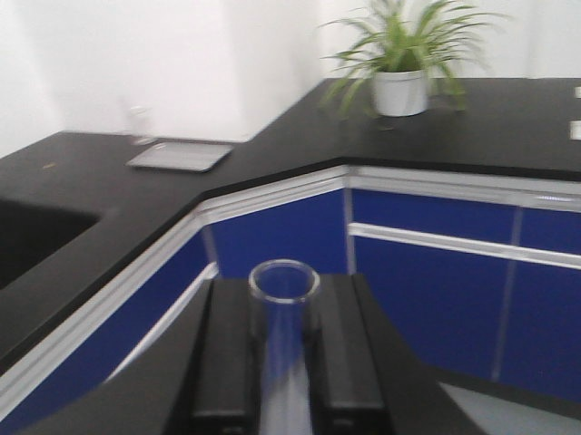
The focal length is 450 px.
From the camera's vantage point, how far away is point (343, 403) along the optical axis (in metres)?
0.074

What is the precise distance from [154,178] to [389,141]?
22.94 inches

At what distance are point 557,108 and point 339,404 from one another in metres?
1.366

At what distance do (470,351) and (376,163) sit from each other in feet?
2.043

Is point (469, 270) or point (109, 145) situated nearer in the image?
point (469, 270)

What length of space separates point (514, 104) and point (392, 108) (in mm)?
335

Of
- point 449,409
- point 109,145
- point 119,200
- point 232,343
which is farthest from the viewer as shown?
point 109,145

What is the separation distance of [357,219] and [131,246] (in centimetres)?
58.8

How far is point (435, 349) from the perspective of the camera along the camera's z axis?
1.297 metres

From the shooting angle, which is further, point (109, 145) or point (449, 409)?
point (109, 145)

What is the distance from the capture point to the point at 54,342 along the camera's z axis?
706 mm

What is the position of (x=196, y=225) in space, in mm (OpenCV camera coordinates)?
(-199, 62, 1039)

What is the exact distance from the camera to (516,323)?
1142mm

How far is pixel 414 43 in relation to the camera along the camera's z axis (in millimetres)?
1171

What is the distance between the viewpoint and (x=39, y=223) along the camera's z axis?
1.044m

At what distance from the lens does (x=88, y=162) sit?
3.983ft

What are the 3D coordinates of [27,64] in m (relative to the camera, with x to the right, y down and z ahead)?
(-0.779, -0.410, 1.374)

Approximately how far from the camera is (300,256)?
1172 millimetres

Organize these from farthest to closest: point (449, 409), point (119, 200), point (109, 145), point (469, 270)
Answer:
point (109, 145), point (469, 270), point (119, 200), point (449, 409)

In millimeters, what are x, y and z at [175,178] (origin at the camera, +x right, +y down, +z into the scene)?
(-255, -49, 1068)

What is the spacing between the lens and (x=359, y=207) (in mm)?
1152

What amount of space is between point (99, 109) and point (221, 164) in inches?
20.77

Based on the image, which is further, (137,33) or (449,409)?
(137,33)
